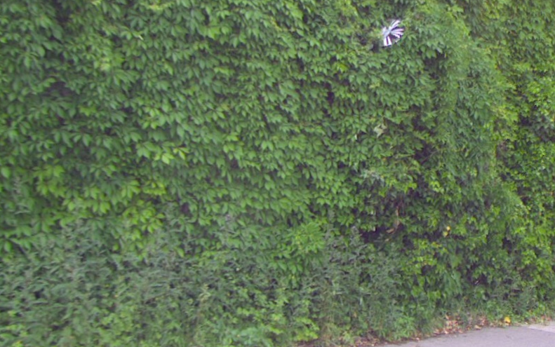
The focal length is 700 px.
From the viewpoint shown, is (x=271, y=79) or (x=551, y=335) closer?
(x=271, y=79)

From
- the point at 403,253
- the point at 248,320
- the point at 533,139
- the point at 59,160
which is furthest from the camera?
the point at 533,139

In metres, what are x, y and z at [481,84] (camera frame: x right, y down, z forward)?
(2.53, -1.06, 8.94)

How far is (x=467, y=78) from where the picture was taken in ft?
29.6

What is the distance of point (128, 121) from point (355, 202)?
2.85 meters

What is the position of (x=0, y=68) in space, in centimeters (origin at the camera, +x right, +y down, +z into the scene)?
(-221, -80, 551)

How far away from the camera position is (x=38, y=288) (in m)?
5.51

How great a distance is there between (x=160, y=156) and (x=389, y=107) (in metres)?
2.87

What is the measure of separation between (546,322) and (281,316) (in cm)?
444

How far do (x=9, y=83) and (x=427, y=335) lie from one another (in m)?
5.00

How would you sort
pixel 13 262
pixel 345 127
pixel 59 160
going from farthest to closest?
pixel 345 127 > pixel 59 160 > pixel 13 262

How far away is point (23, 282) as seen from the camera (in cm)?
541

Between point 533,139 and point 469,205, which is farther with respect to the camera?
point 533,139

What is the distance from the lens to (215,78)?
7.19 m

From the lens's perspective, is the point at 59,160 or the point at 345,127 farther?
the point at 345,127

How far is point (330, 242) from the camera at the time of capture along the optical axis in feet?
24.6

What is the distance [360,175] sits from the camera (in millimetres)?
7854

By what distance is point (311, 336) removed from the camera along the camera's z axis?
23.0 ft

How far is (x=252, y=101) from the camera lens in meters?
7.05

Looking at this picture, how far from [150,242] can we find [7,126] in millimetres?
1480

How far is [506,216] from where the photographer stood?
9415mm

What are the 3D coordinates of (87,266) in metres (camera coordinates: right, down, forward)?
(-1.63, 0.77, 5.84)

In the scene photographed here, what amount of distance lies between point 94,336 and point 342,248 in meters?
3.15
